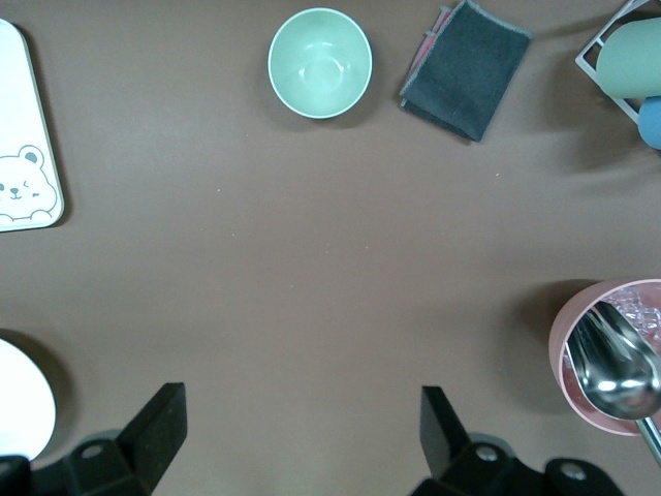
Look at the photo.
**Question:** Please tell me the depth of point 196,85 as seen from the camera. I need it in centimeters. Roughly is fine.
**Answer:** 51 cm.

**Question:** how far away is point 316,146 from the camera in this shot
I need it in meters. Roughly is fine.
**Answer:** 0.52 m.

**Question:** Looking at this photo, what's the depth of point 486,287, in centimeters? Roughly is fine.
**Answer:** 54 cm.

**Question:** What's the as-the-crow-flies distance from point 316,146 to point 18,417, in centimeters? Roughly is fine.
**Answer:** 60 cm.

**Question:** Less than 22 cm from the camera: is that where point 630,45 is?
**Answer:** No.

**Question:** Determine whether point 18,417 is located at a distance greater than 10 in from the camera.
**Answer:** Yes.

